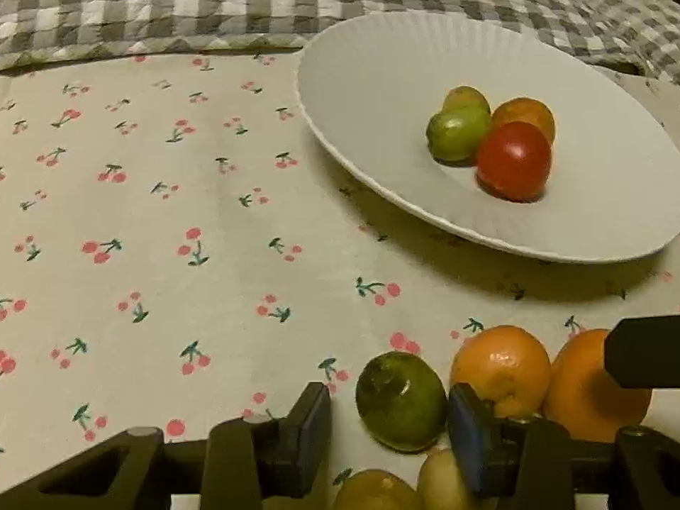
Sliding the white ribbed plate at (374, 74) over to the small orange fruit at (504, 363) would move it in the image in this vertical direction: down.
Toward the cherry-print cloth at (63, 257), the red fruit at (512, 161) must move in the image in this vertical direction: down.
If the robot picked up the cherry-print cloth at (63, 257), it would carry it to the small orange fruit at (504, 363) by moving it to the right in the frame.
the green round fruit at (401, 401) is the destination; in depth from the camera, the white ribbed plate at (374, 74) goes closer
from the camera's view, the white ribbed plate at (374, 74) is, relative to the red fruit at (512, 161), on the left.
the depth move for the small orange fruit at (504, 363) to reach the red fruit at (512, 161), relative to the camera, is farther
Left/right direction to push the green round fruit at (401, 401) to the red fruit at (512, 161): right.
The green round fruit at (401, 401) is the target; the vertical direction the red fruit at (512, 161) needs to travel in the image is down.
